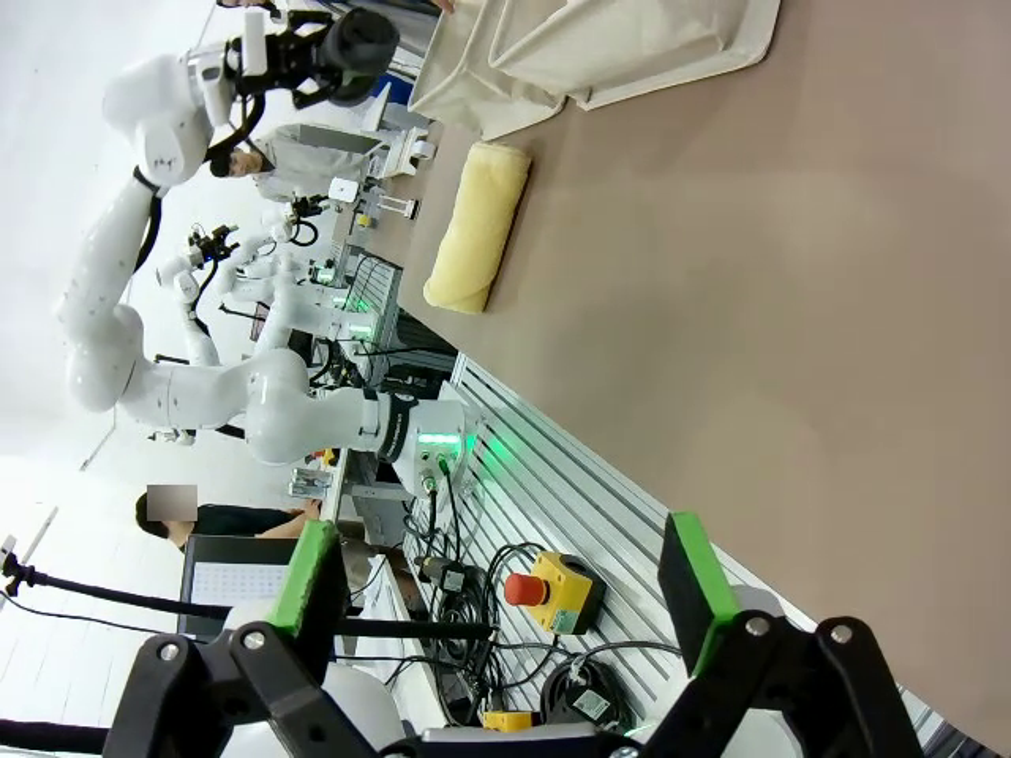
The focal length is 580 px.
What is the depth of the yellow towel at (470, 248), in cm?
70.3
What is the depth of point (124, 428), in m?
4.93
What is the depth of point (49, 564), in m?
3.13
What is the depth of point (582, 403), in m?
0.49
